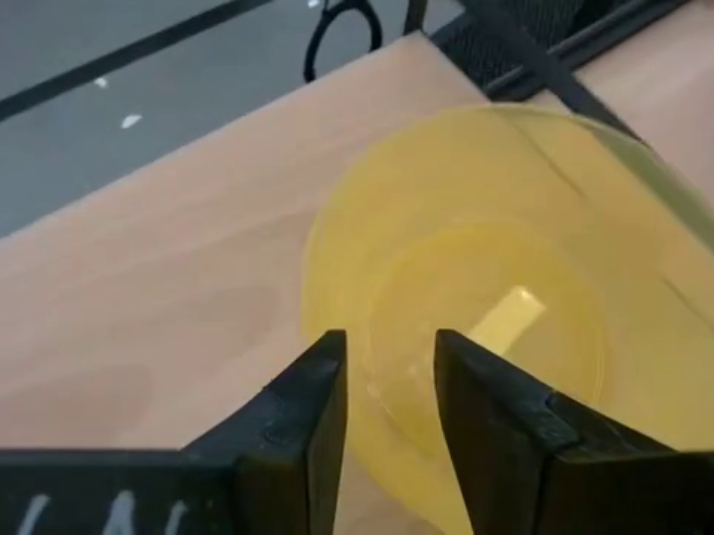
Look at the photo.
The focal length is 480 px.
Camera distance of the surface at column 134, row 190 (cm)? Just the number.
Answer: 16.3
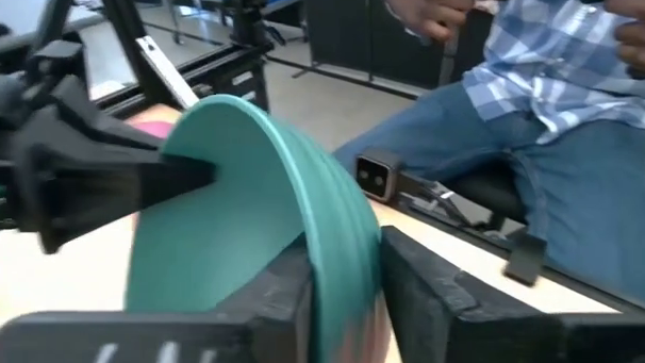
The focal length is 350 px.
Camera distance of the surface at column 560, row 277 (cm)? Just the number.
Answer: 29.6
